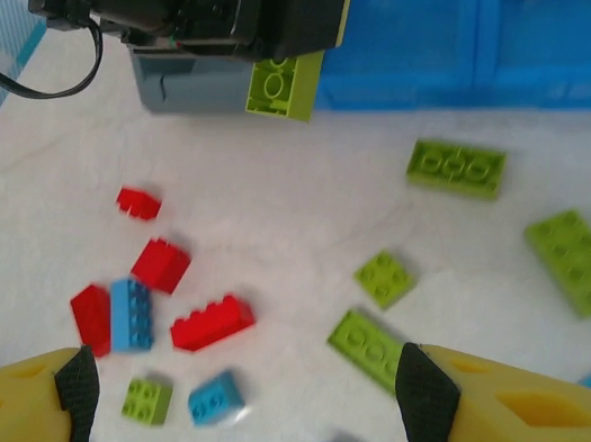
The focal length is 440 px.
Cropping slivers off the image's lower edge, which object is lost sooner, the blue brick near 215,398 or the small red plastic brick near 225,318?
the blue brick
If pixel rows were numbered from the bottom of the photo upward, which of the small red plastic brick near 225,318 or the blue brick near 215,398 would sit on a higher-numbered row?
the small red plastic brick
